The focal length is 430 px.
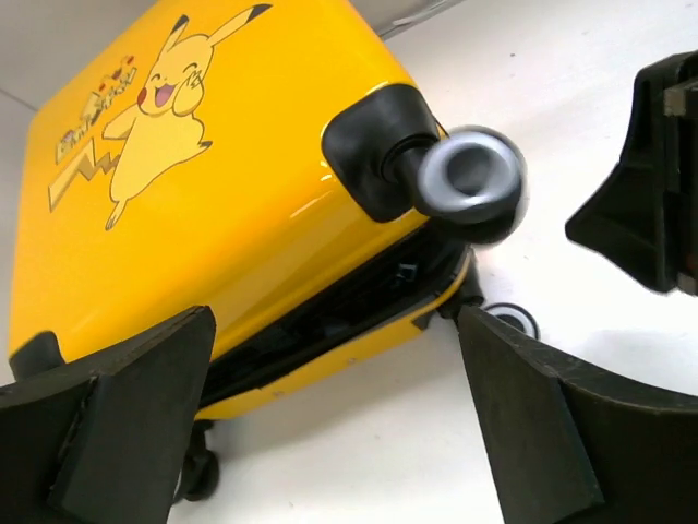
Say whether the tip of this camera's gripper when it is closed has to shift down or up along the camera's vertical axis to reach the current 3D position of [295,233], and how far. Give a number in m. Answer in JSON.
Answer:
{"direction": "up", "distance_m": 0.039}

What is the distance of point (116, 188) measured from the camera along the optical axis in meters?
0.357

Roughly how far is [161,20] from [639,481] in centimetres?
52.9

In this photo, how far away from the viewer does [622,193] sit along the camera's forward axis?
21.0cm

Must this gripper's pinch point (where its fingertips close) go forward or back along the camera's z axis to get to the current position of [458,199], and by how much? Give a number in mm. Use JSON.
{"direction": "forward", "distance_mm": 79}

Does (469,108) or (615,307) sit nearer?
(615,307)

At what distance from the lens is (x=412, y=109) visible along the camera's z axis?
26.9 centimetres

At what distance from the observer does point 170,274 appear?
11.53 inches

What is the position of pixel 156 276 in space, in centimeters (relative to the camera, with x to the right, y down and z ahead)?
(-13.6, 0.6, 29.7)

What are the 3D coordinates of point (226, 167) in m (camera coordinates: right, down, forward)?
(-0.090, -0.072, 0.303)

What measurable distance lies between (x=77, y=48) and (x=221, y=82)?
0.418 meters

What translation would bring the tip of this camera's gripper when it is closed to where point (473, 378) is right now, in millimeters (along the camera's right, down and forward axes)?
(45, 19, -13)

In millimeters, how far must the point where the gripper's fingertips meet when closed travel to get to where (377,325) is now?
194

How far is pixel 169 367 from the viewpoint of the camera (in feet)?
0.383

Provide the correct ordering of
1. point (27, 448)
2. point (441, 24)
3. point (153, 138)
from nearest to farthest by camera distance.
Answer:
point (27, 448) < point (153, 138) < point (441, 24)

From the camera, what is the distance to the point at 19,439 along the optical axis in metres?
0.065

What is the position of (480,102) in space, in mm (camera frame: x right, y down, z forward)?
(152, -197, 504)

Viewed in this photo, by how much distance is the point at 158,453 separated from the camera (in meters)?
0.110

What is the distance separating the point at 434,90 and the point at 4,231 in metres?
0.634

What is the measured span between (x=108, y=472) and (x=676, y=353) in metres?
0.395

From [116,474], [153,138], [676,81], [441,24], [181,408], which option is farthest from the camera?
[441,24]

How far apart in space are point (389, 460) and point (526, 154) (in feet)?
1.120

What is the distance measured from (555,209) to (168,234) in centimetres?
35.3

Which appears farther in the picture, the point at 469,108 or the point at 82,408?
the point at 469,108

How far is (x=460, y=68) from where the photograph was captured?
0.536m

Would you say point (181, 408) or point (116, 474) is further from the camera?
point (181, 408)

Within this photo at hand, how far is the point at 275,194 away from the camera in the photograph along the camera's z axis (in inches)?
10.87
